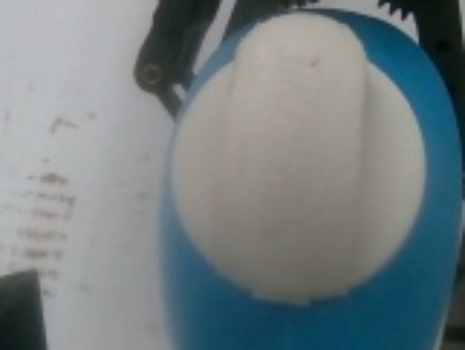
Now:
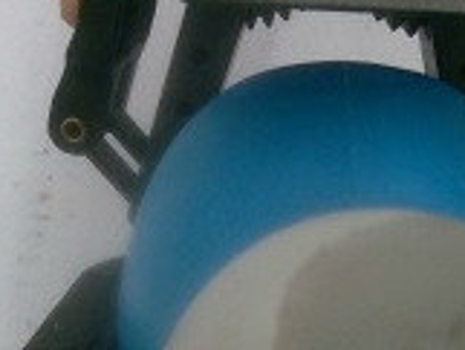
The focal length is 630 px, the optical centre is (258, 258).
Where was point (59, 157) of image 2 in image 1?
[156, 163]
